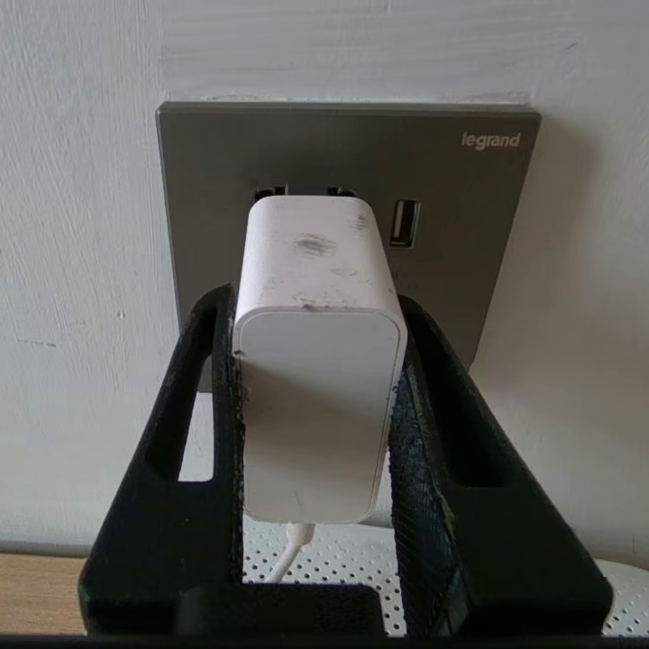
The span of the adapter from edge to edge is 1.1in.
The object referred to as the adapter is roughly 2.9in long.
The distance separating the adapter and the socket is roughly 2.5in.
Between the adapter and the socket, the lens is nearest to the adapter.
